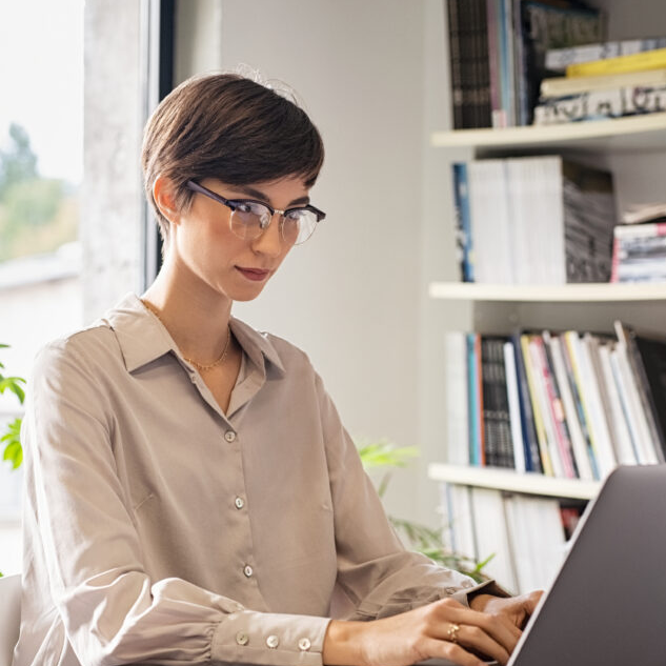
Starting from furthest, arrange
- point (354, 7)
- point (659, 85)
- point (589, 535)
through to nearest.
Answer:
point (354, 7)
point (659, 85)
point (589, 535)

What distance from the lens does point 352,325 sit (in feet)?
9.68

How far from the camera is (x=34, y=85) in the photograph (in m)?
2.49

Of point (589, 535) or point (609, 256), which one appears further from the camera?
point (609, 256)

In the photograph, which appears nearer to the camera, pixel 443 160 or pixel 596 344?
pixel 596 344

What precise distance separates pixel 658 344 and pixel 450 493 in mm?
593

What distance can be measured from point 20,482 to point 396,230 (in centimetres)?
115

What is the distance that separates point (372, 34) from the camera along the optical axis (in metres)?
2.99

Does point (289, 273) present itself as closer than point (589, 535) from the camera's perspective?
No

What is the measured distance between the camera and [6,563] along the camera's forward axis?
247 cm

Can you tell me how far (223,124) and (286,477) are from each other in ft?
1.56

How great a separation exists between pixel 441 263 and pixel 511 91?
530 mm

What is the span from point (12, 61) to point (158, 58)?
15.7 inches

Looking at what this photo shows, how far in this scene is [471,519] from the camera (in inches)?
109

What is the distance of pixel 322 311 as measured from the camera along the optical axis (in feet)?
9.43

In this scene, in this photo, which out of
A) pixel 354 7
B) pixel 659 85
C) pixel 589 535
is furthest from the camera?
pixel 354 7

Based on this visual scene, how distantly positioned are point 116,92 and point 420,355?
1018 millimetres

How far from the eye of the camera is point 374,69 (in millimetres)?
2988

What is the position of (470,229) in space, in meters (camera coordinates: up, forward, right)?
(0.24, 2.76, 0.32)

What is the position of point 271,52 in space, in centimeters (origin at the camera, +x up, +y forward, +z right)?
(65, 275, -14)

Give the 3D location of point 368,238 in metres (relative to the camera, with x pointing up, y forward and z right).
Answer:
(0.24, 2.97, 0.09)

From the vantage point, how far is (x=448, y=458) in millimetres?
2843

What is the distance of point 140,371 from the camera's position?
4.94ft
